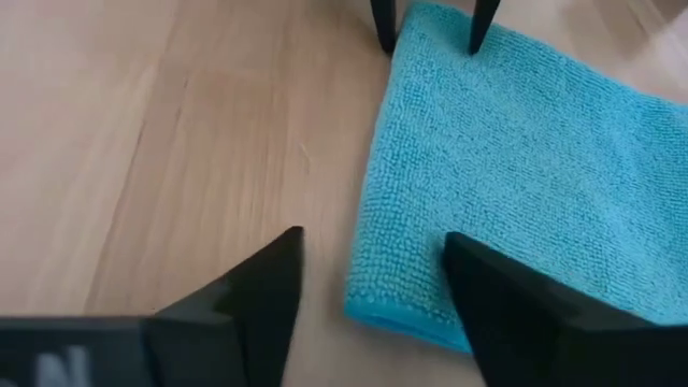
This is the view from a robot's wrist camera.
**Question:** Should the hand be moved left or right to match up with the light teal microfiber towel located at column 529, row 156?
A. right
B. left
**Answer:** A

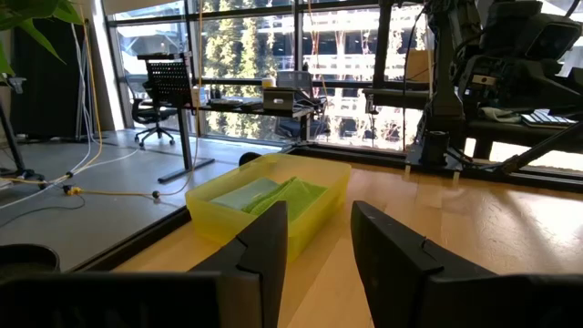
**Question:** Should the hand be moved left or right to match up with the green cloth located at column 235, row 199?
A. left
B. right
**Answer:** A

